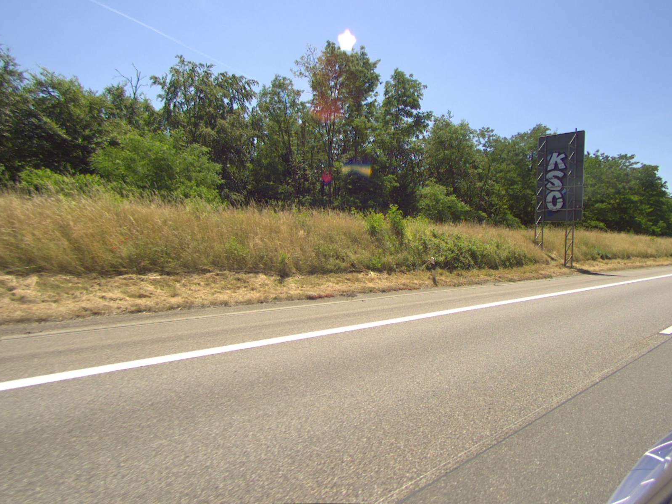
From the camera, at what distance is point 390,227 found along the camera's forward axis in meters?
20.0

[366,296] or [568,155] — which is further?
[568,155]

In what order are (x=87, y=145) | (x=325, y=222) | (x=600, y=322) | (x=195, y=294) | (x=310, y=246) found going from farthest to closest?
(x=87, y=145) → (x=325, y=222) → (x=310, y=246) → (x=195, y=294) → (x=600, y=322)

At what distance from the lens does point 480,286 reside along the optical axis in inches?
651

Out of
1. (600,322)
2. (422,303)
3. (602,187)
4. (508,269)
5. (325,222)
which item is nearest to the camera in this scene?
(600,322)

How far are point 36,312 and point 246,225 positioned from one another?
24.6 ft

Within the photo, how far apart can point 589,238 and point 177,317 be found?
125 ft

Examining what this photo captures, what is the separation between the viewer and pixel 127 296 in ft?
30.8

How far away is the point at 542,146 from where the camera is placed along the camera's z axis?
30.4 m

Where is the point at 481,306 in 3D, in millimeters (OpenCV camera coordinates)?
(3860, 1380, 11168)

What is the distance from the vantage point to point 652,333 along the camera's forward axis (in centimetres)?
741

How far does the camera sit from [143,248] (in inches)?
455

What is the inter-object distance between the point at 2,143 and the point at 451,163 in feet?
142

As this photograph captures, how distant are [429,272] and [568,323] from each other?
9.66m

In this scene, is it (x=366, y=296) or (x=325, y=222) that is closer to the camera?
(x=366, y=296)

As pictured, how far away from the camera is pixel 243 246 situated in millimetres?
13843

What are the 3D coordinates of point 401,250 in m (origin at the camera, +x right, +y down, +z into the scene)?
(2.89, -0.06, 18.59)

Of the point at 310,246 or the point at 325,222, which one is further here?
the point at 325,222

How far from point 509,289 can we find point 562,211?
1787cm

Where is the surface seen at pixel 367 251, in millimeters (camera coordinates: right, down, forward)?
(1264, -11, 16761)

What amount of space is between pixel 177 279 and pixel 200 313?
103 inches

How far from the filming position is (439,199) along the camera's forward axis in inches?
1582

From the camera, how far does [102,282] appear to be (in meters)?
10.00
